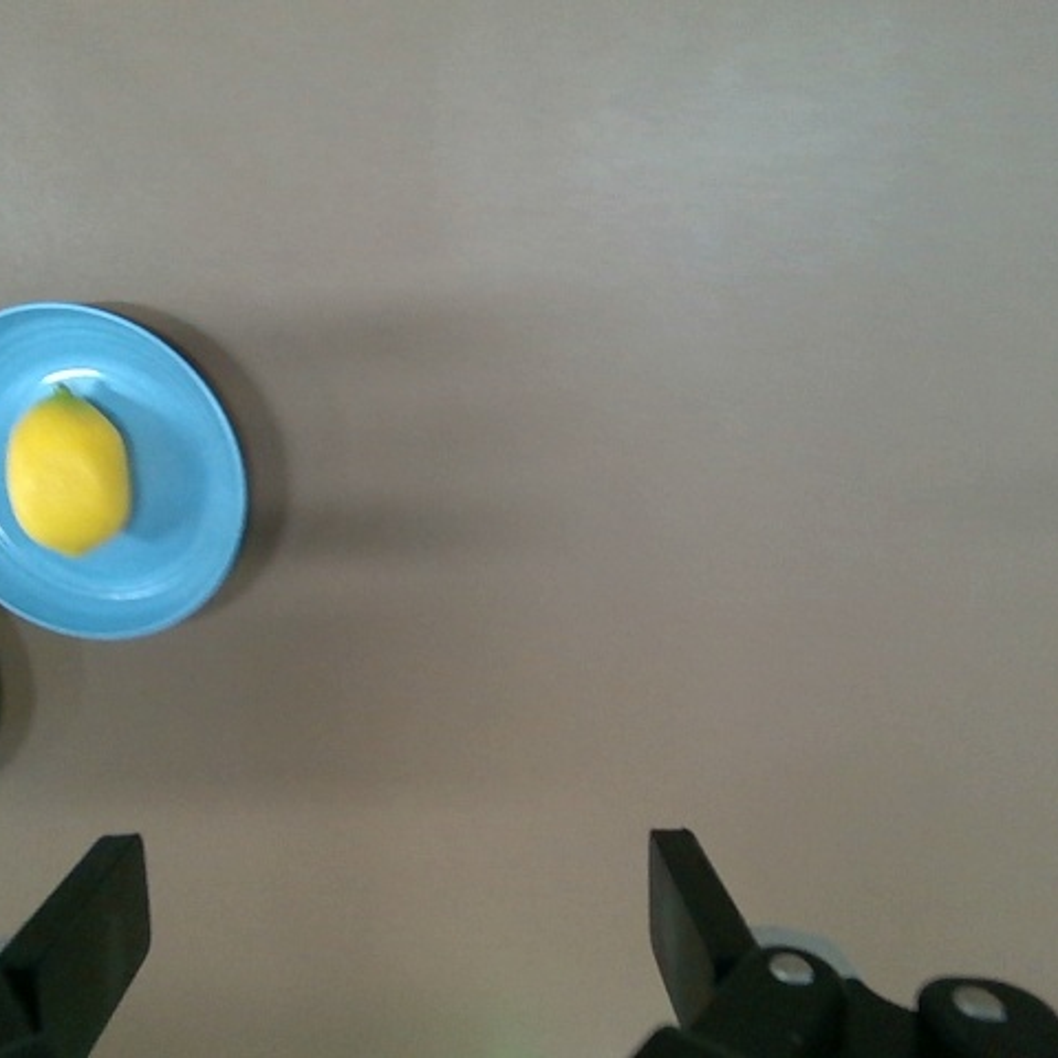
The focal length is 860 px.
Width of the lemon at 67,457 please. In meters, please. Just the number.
0.078
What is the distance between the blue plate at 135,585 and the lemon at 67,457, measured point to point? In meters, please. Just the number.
0.099
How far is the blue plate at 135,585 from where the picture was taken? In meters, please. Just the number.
0.524
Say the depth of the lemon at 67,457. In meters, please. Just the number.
0.459
